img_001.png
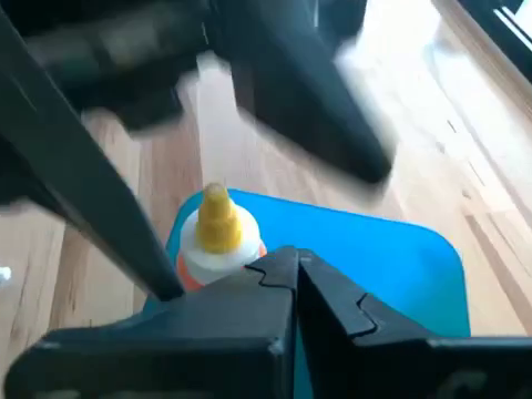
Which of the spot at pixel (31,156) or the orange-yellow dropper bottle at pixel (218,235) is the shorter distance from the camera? The spot at pixel (31,156).
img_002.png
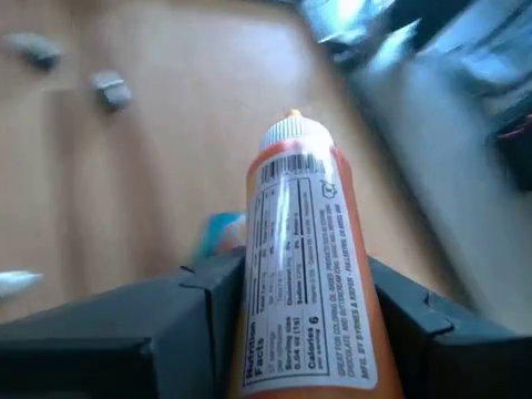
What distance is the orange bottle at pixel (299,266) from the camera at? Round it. Roughly 3 inches.
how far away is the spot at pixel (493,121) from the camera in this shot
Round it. Roughly 113 inches.
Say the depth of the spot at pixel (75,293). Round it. Roughly 11 inches.
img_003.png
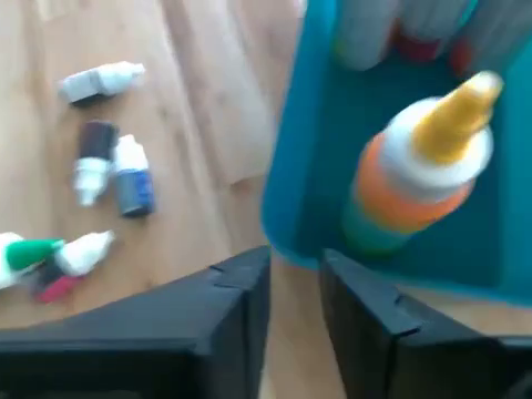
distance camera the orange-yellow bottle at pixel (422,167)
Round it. Roughly 4 inches.
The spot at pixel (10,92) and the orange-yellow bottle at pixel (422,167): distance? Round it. Roughly 10 inches.
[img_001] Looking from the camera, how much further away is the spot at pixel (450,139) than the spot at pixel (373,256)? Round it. Roughly 6 inches.
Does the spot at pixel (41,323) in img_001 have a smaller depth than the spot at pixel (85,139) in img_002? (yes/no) Yes.
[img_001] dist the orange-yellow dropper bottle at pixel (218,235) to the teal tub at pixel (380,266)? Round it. Roughly 3 inches.
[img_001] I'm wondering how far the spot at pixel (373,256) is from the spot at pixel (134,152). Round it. Roughly 7 inches.
